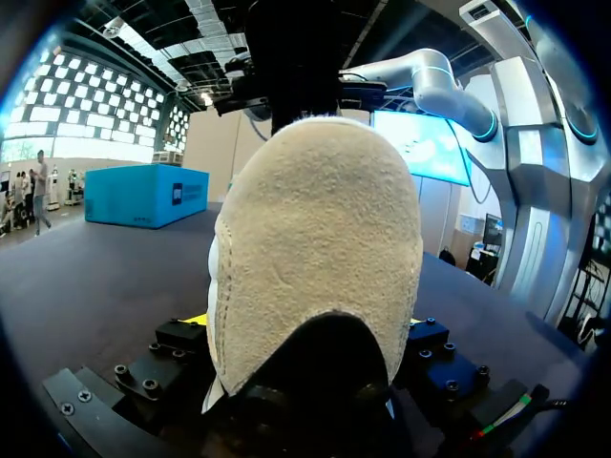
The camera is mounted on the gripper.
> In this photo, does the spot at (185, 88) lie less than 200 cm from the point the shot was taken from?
no
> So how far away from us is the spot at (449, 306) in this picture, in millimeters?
About 187 mm from the camera.
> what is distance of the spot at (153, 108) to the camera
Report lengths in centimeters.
The camera is 397.9 cm from the spot at (153, 108).
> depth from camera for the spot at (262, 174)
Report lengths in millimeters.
Roughly 61 mm from the viewpoint.
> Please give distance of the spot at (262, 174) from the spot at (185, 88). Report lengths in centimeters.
The distance is about 677.6 cm.
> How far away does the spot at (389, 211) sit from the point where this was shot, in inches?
About 2.4 in from the camera.
